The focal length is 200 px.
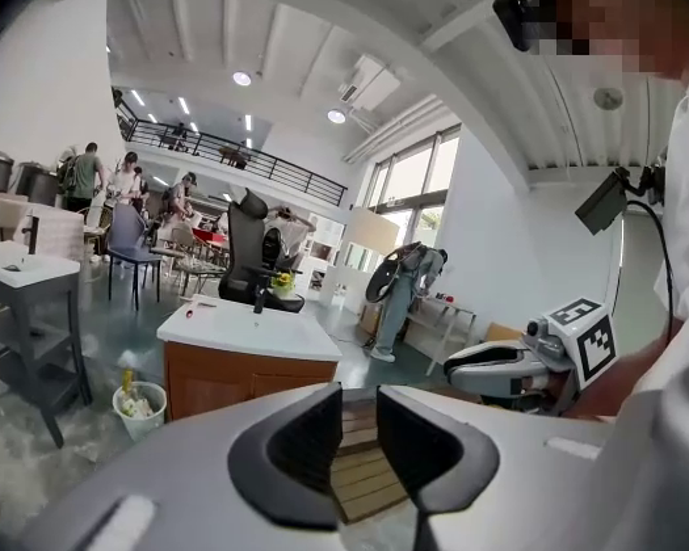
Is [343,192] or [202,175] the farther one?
[343,192]

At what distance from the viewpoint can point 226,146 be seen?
18.341 feet

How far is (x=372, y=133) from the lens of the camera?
17.940ft

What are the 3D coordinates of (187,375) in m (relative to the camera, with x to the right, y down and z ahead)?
(-0.513, 0.311, 0.502)

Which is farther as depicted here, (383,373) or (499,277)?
(499,277)

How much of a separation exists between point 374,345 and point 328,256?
13.385 ft

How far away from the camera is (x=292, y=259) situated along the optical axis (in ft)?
6.179

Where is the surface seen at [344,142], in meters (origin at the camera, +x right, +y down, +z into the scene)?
(-0.053, -4.867, 6.557)

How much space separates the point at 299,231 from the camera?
6.684 feet

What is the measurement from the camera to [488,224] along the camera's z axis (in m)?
2.253

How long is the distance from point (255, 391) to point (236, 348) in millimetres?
184

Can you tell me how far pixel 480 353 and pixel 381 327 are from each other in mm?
1858

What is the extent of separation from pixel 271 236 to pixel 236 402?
151.8 cm

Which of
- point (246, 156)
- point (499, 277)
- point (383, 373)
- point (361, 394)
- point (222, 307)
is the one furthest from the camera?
point (246, 156)

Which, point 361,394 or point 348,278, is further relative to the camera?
point 348,278

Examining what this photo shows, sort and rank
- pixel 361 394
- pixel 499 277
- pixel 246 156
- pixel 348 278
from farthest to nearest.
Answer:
pixel 246 156 → pixel 348 278 → pixel 499 277 → pixel 361 394

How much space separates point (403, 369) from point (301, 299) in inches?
48.33

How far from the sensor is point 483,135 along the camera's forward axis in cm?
144.0

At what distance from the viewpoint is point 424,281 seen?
6.398 ft

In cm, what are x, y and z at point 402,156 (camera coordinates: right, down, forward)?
(160.3, -343.7, 512.6)

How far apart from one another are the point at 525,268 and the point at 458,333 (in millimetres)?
1107

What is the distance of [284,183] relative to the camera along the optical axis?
6.209 metres

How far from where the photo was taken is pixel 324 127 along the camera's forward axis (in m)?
6.191
